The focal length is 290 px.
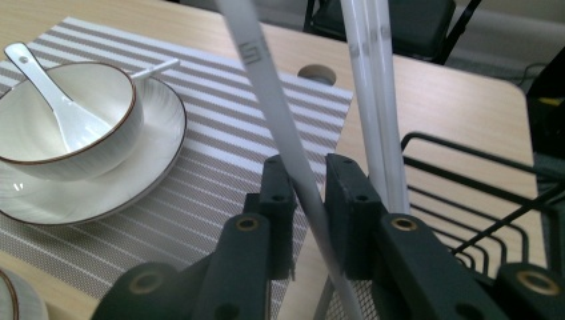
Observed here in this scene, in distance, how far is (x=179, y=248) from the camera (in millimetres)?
247

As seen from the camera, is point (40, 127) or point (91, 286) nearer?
point (91, 286)

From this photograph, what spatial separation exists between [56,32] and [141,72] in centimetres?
22.9

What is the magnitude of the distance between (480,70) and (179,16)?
146.7cm

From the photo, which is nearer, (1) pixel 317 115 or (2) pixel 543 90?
(1) pixel 317 115

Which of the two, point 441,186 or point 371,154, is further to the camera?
point 441,186

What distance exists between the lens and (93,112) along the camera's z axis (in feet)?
0.903

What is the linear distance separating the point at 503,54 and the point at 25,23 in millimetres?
1799

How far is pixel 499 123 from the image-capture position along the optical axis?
0.329 meters

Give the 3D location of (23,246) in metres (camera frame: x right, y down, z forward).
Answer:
(-0.222, 0.075, 0.247)

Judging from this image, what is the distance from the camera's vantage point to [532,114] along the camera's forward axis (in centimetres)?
117.5

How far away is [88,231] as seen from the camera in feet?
0.833

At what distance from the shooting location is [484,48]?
143.0cm

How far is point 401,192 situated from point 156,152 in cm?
25.9

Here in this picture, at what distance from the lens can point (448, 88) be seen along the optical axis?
361mm

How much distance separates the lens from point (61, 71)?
266mm

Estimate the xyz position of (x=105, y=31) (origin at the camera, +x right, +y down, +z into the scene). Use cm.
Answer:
(-26.1, -19.0, 42.7)
